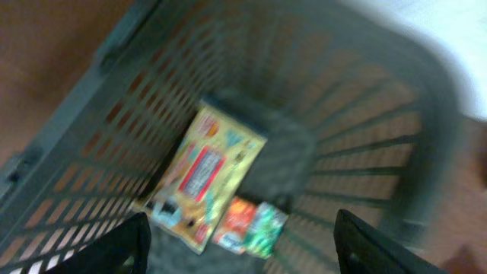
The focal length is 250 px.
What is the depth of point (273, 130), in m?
0.389
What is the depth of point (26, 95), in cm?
37.7
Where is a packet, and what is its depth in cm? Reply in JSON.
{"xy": [211, 141], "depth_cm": 36.5}
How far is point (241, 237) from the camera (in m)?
0.354
